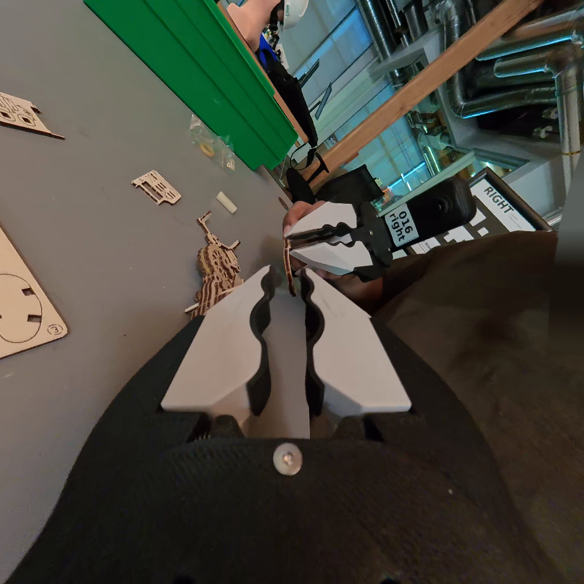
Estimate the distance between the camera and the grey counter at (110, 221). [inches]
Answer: 6.0 in
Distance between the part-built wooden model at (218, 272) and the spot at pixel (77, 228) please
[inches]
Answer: 3.1 in
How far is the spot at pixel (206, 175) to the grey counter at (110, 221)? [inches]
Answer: 6.7 in
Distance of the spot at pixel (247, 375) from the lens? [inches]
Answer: 2.8 in
